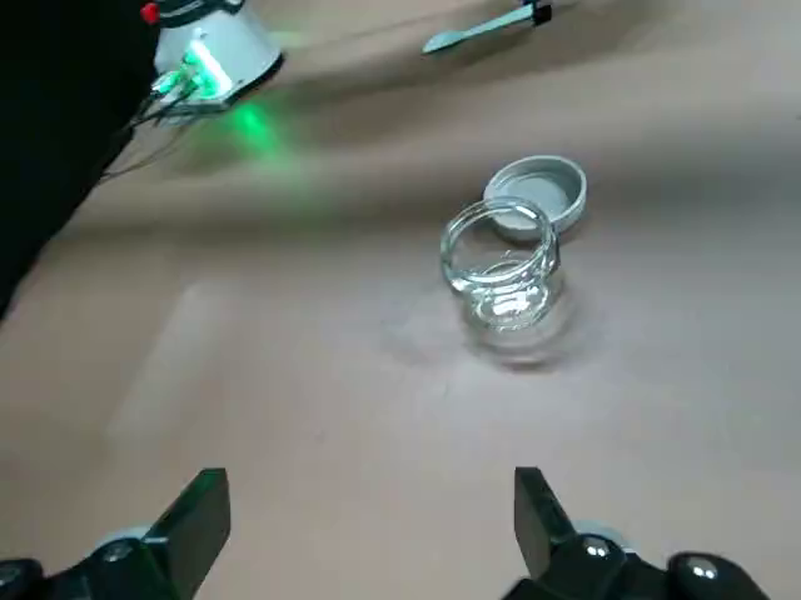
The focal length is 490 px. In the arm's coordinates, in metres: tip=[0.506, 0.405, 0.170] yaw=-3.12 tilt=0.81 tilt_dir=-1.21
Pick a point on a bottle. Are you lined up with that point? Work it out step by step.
Bottle: pixel (501, 280)
Going straight down, the gripper lands at: (484, 556)
Offset right in the picture ≈ 0.039 m
Offset up in the picture ≈ 0.166 m
Picture right, in the arm's axes = (cos(yaw), sin(yaw)) = (cos(-3.12), sin(-3.12)) = (-1.000, -0.022)
Picture up, in the arm's axes = (-sin(yaw), cos(yaw)) = (0.022, -1.000)
Move = offset right × picture right + offset up × picture up = 0.039 × (-1.000, -0.022) + 0.166 × (0.022, -1.000) = (-0.035, -0.167) m
Target = tip + move = (0.506, 0.405) + (-0.035, -0.167) = (0.471, 0.238) m
Distance to move = √((-0.035)² + (-0.167)²) = 0.171 m
Lined up (within 0.02 m)? 0.171 ≥ 0.02, so no
